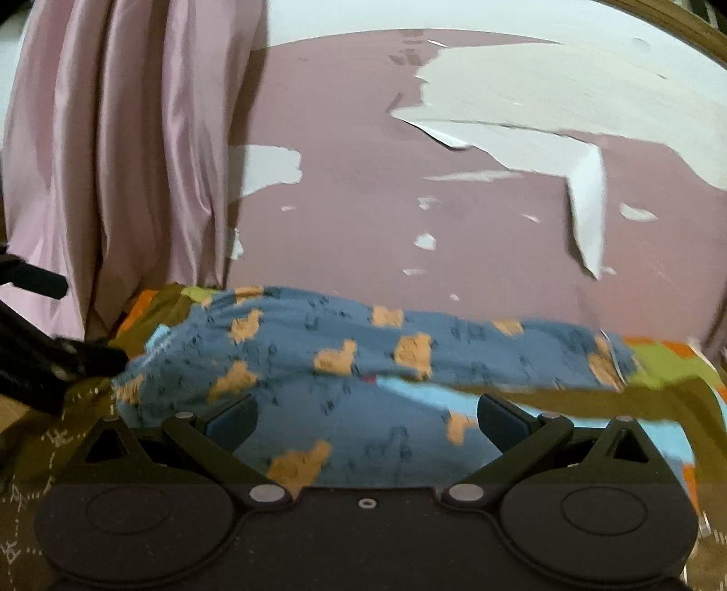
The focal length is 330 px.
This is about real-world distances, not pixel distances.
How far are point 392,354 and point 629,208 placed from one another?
42.3 centimetres

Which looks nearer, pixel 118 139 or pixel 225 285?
pixel 118 139

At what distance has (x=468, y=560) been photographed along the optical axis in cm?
3.9

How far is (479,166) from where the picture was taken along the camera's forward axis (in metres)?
0.440

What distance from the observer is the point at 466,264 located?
19.99 inches

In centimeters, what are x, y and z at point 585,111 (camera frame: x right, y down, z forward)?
(31.3, -28.9, 35.5)

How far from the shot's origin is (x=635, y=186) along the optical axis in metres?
0.373

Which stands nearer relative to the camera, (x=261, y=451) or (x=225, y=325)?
(x=261, y=451)

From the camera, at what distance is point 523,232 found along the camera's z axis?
1.515 feet

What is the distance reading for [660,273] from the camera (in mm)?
410

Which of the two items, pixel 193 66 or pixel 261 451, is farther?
pixel 193 66

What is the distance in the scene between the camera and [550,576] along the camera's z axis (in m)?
0.033

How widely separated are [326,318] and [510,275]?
0.284 metres

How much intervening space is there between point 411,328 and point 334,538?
38.9 centimetres

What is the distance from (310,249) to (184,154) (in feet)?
0.894

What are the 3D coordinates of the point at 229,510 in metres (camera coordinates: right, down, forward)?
(-0.024, 0.034, 0.049)

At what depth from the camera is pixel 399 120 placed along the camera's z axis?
0.440 meters
